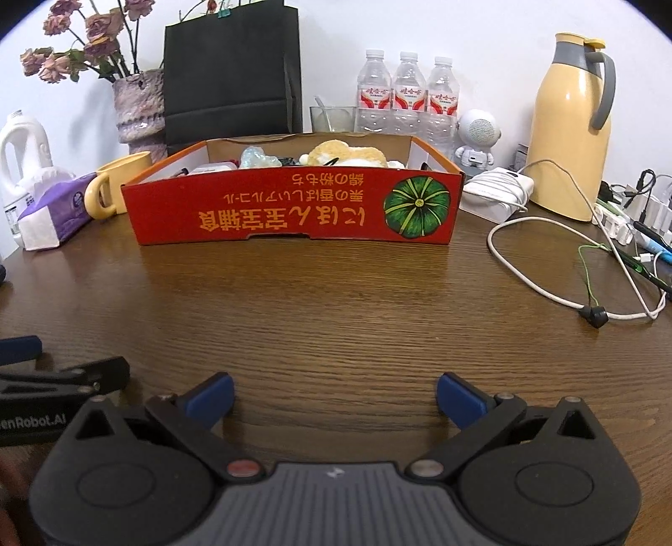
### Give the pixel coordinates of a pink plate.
Not found.

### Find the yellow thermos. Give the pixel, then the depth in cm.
(573,125), 30 cm

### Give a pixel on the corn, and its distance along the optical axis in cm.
No corn in view.

